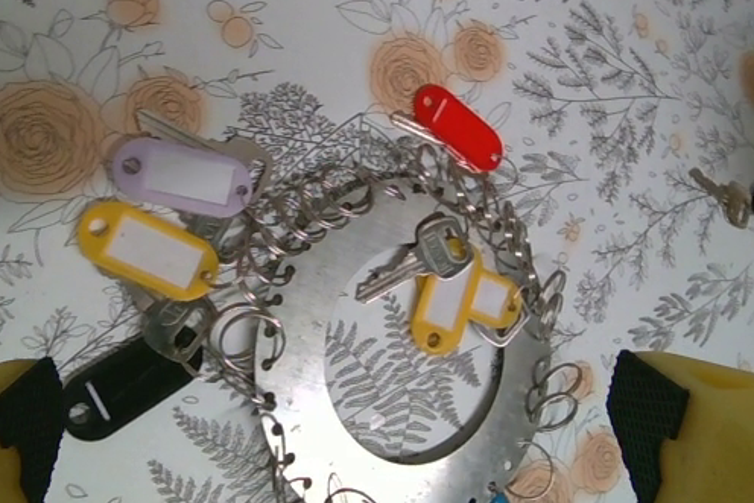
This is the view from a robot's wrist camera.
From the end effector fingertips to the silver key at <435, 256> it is 15.6 cm.
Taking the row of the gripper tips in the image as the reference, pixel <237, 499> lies below it.
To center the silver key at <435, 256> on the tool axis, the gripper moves 4.3 cm to the right and 6.8 cm down.
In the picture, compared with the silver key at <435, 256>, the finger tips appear lower.
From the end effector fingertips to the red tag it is 18.0 cm.
